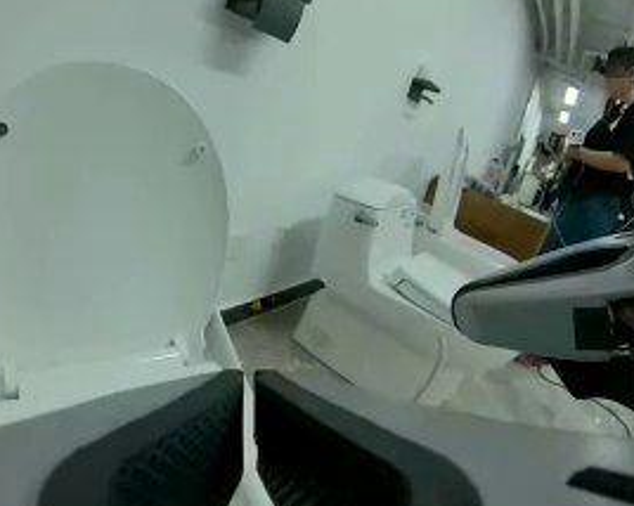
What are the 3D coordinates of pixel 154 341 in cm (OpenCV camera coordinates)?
(-23.1, 13.6, 48.6)

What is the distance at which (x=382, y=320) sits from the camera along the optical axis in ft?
3.738

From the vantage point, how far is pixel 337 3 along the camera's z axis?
3.034ft

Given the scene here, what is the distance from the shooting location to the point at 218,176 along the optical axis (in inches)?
18.62

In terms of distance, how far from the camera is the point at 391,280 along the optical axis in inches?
44.17

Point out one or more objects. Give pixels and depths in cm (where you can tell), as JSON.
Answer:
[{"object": "person", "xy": [602, 152]}, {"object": "upright lid", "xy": [81, 211], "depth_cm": 36.0}]

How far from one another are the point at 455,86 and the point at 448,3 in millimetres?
591

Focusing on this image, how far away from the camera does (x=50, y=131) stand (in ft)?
0.991

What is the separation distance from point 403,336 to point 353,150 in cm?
73.0

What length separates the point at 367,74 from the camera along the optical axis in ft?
4.025

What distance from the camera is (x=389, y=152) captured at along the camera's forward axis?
167.7 centimetres

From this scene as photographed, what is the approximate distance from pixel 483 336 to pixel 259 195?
3.212 feet

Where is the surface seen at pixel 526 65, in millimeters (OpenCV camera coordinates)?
(2525, -2064, 3647)

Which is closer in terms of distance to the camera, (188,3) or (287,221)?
(188,3)

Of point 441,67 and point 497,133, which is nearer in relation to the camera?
point 441,67

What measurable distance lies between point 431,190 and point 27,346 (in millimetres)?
2439

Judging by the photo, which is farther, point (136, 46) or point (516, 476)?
point (136, 46)

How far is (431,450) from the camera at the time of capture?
0.229ft
